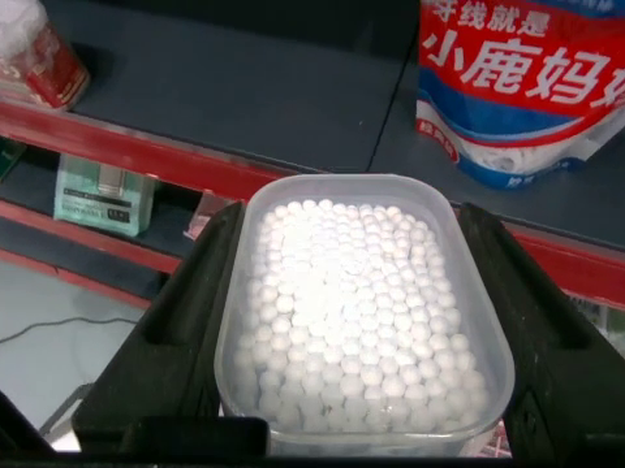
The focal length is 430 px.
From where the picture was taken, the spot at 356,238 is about 117 mm away.
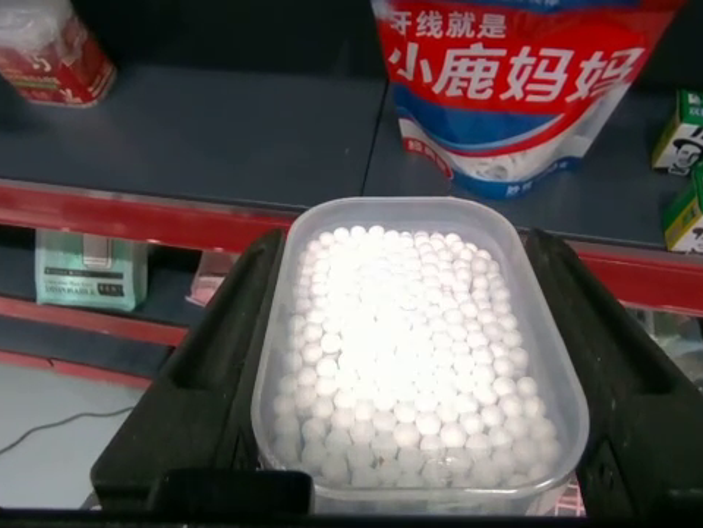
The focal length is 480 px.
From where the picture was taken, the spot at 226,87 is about 401 mm away.
